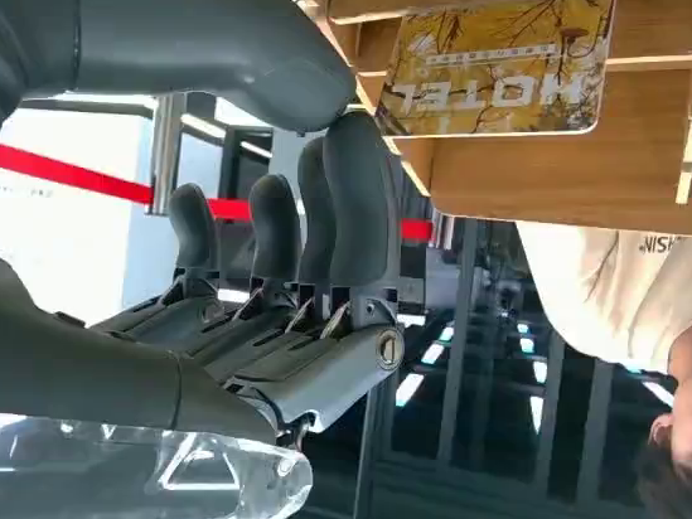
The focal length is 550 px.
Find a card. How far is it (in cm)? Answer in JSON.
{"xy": [498, 62], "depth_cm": 13.2}
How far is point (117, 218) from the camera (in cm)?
317.8
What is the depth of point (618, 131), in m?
0.206
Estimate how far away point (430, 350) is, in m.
3.599
